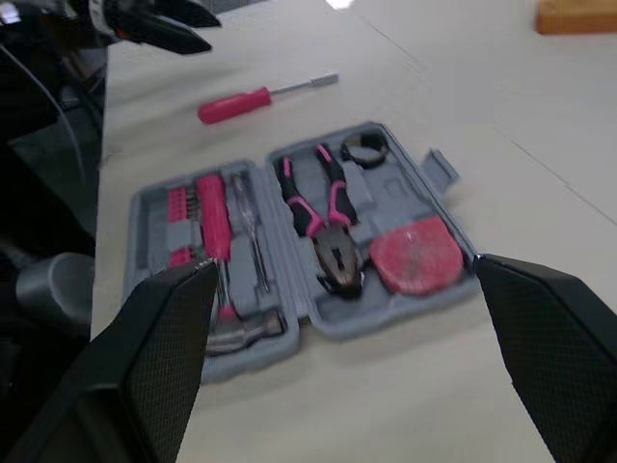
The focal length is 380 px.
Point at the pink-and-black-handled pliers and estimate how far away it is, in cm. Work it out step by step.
Position in the image: (335, 250)
Opposite edges: (297, 233), (355, 215)
Apparent span = sqrt((355 - 297)**2 + (233 - 215)**2) = 61 px
Actual span ~ 4.7 cm
Depth = focal length * actual span / apparent span = 380 * 4.7 / 61 = 29.3 cm
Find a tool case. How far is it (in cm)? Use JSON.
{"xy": [395, 193], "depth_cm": 31.0}
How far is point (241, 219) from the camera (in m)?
0.315
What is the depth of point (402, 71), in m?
0.464
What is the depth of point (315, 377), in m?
0.234
